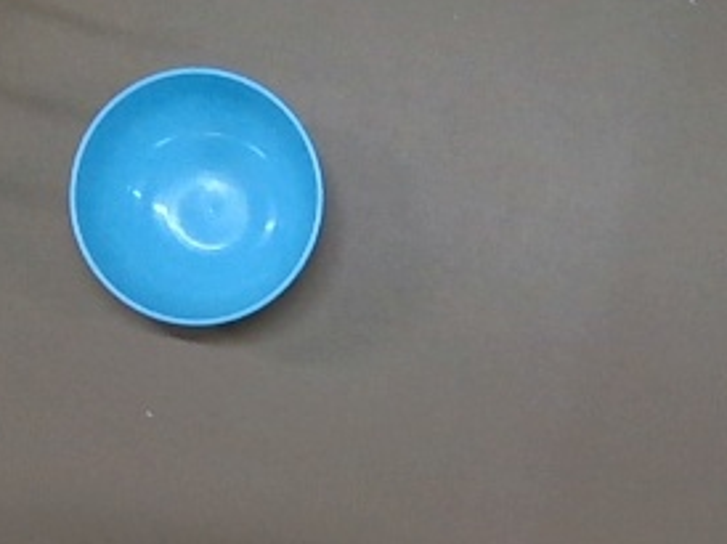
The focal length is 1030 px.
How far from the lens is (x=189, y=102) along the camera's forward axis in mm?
570

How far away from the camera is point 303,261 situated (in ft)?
1.828

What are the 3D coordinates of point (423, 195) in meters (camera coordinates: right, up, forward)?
(0.034, 0.042, 0.599)

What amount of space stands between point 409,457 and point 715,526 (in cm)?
18.1

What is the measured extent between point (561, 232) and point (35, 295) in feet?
1.003

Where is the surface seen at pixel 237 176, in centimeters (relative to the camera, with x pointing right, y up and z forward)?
(-7.1, 5.2, 58.9)

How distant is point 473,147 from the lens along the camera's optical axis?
1.968 ft

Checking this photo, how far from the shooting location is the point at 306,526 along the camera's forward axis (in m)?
0.587

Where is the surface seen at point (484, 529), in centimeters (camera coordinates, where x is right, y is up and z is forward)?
(7.0, -15.0, 58.6)

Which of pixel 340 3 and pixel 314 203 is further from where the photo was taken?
pixel 340 3

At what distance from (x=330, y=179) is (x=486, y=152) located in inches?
3.55

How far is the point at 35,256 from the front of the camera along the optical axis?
0.599 metres

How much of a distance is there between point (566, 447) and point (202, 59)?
1.000 ft

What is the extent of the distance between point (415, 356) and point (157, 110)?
197mm

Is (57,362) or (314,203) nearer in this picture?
(314,203)

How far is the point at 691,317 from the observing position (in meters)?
0.592

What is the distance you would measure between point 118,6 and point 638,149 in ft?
1.009

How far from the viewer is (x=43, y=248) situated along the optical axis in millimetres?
600

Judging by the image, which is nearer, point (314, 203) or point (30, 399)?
point (314, 203)

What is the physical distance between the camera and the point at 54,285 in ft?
1.963

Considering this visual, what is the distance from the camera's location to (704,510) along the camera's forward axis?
1.920 feet
